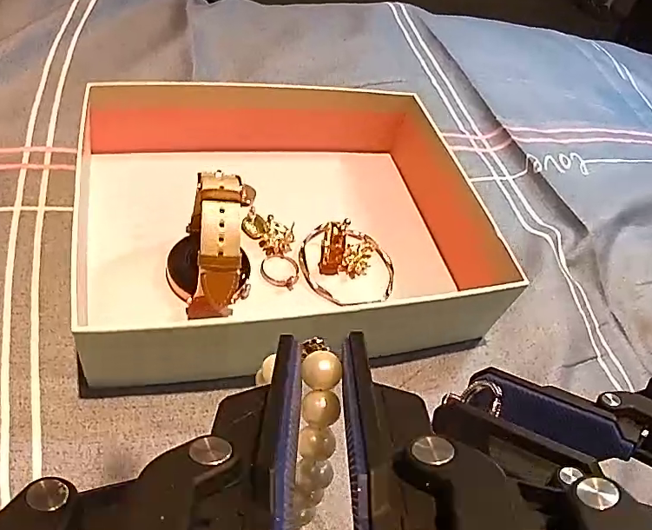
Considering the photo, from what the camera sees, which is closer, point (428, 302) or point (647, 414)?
point (647, 414)

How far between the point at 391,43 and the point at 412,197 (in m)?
0.186

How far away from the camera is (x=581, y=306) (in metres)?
0.301

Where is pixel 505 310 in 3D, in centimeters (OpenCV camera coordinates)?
(8.9, 2.4, 25.5)

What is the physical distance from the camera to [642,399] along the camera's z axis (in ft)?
0.504

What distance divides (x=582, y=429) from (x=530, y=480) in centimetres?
9.1

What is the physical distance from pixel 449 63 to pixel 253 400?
16.40 inches

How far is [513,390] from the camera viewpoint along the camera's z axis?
16.7 centimetres

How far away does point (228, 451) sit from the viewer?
0.272ft

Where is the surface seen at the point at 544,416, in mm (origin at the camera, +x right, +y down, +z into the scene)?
(71, 51, 160)

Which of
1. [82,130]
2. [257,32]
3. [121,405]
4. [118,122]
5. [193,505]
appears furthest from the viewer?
[257,32]

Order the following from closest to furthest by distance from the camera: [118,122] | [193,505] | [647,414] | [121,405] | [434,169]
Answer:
[193,505], [647,414], [121,405], [118,122], [434,169]

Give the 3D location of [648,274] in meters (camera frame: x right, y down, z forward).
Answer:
(0.228, 0.012, 0.330)

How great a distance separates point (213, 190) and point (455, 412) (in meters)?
0.128

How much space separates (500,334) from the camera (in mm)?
276

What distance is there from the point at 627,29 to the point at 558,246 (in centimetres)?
235.9

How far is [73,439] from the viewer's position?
0.187 meters

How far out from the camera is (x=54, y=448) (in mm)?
181

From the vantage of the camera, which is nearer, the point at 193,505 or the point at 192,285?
the point at 193,505

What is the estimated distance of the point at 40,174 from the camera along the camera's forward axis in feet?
0.857

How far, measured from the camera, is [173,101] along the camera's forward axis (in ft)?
0.895

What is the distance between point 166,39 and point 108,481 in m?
0.310

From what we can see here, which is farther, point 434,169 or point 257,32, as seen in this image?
point 257,32
